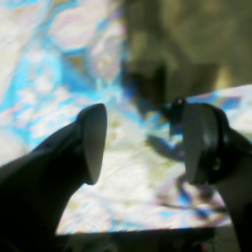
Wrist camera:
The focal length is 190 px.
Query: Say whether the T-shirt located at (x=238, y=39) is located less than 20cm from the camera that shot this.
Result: Yes
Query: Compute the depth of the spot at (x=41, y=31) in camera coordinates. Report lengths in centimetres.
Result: 17
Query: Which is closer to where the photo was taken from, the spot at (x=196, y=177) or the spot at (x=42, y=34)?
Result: spot at (x=196, y=177)
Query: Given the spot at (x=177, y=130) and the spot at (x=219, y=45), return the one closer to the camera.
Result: spot at (x=219, y=45)
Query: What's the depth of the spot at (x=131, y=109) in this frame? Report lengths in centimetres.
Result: 18
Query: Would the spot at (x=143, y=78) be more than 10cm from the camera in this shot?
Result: Yes
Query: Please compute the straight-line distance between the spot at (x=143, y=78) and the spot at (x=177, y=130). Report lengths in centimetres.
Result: 6
